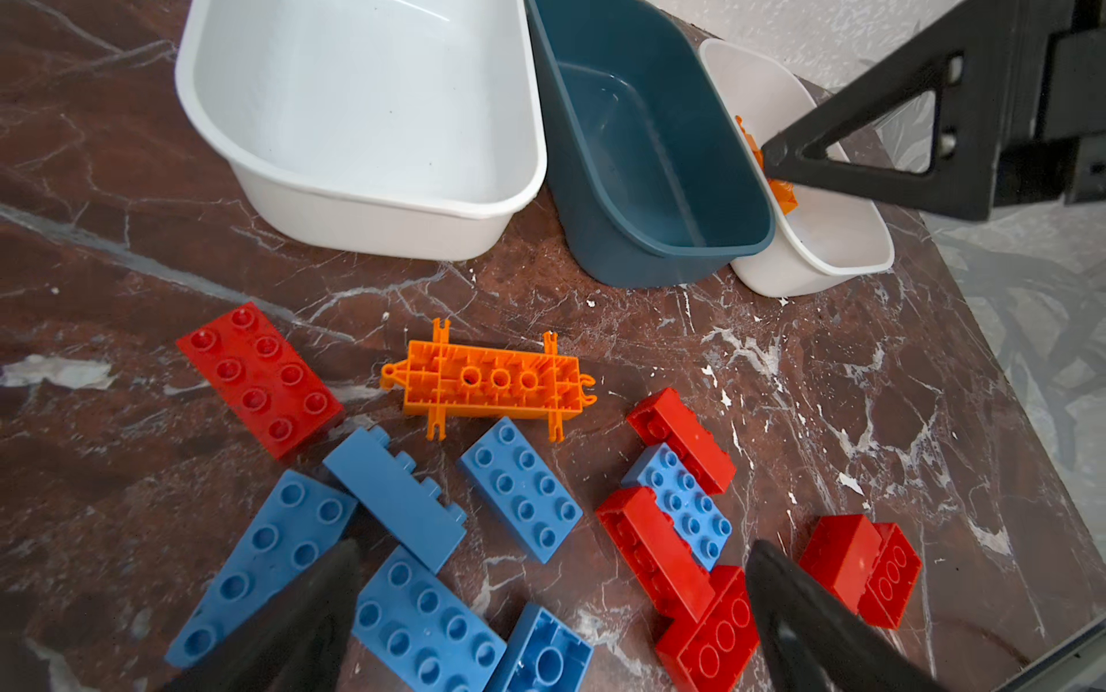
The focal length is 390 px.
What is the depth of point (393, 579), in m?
0.161
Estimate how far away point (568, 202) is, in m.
0.269
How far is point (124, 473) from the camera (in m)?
0.156
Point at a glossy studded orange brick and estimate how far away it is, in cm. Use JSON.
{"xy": [455, 380], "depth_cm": 20.9}
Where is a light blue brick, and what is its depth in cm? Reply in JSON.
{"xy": [416, 625], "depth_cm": 15.9}
